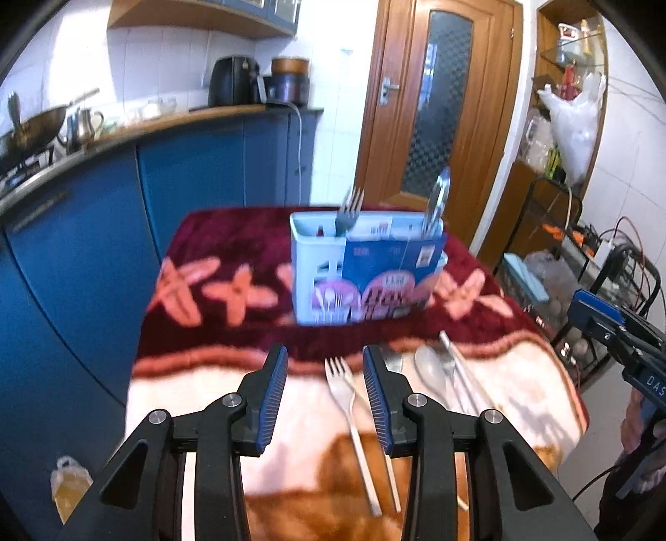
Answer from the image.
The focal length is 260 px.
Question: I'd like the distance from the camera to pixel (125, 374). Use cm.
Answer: 58.2 centimetres.

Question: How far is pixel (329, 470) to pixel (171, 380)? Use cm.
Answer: 18.2 centimetres.

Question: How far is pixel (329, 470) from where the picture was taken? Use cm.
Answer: 18.1 centimetres.

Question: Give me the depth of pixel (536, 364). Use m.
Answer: 0.273 metres.

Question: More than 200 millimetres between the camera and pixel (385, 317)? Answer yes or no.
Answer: Yes.

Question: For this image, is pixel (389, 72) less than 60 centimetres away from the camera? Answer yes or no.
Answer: No.

